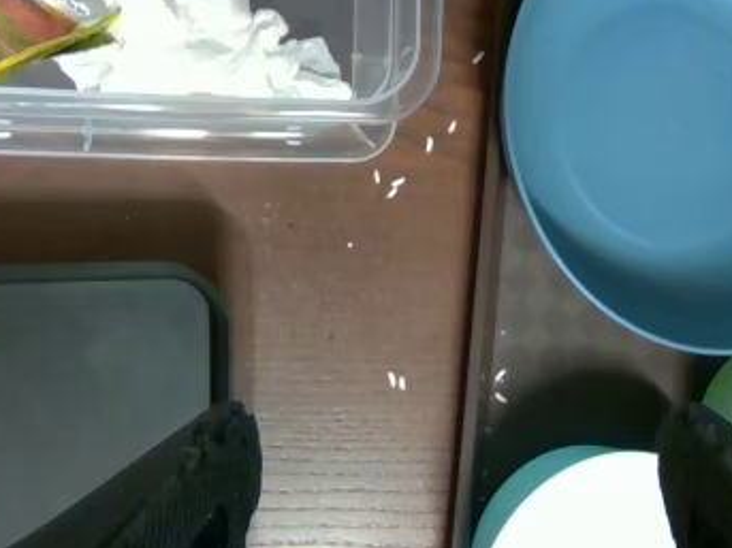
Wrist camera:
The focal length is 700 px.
Q1. In the picture, would the dark blue plate at [713, 111] be moved right or left to get to the white tissue at [197, 45]?
A1. left

Q2. Relative to the dark blue plate at [713, 111], is the white tissue at [197, 45] farther from or closer to the camera?
A2. closer

